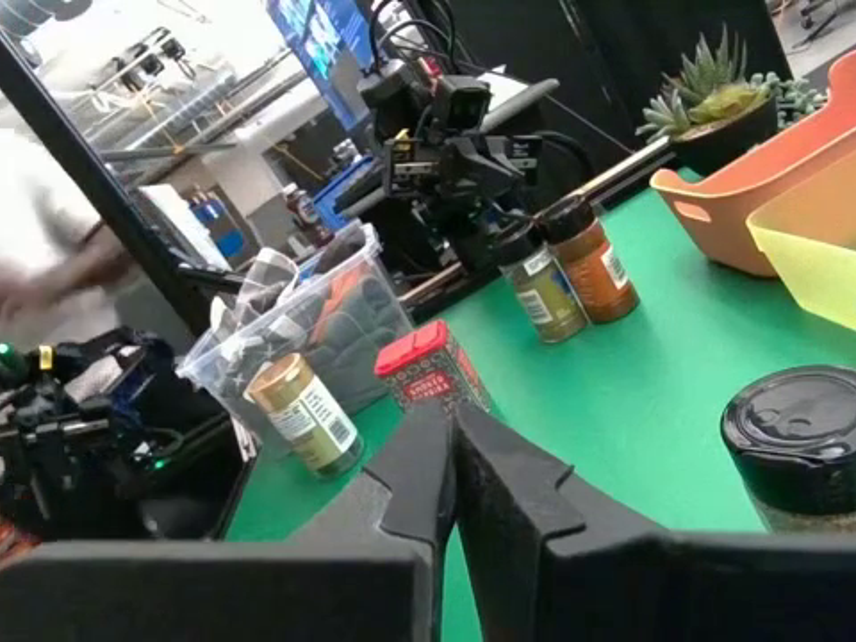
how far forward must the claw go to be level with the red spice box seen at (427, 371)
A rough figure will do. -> 13 in
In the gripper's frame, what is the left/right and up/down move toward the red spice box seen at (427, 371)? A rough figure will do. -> right by 1 in, down by 6 in
